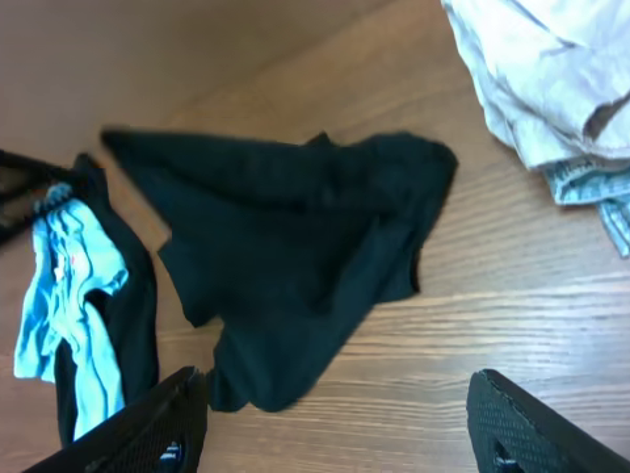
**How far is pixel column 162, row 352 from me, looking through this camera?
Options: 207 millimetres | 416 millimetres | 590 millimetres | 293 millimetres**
590 millimetres

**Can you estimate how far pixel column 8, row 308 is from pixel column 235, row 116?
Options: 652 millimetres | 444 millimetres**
652 millimetres

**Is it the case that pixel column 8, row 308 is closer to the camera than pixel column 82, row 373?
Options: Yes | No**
No

